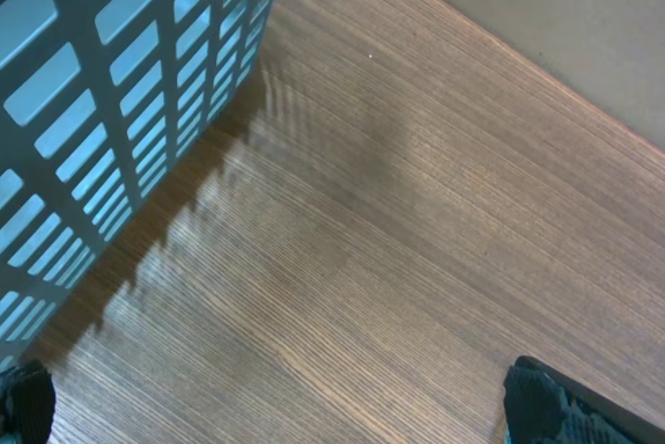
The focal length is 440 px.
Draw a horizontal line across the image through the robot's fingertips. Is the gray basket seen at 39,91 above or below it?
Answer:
Above
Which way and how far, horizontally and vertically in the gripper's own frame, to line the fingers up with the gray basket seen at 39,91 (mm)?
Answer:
Left 69mm; up 53mm
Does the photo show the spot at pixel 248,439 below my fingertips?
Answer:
Yes
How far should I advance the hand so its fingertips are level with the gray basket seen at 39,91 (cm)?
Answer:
5.8cm
